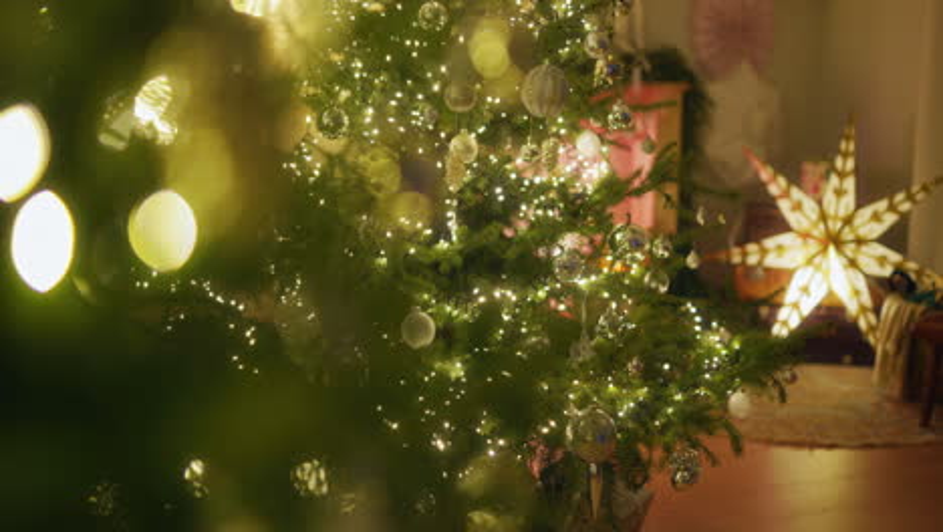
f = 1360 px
### Which one is more in the foreground, the surface at [21, 127] or the illuminated star lamp @ [833, 242]? Answer in a sentence.
The surface at [21, 127] sits closer.

### How much distance lies between the surface at [710, 317] and the hanging ornament @ [593, 436], point to point? Tell me briefly.
approx 76 cm

### please estimate depth for the hanging ornament @ [593, 436]
Tell me briefly.
About 194 cm from the camera.

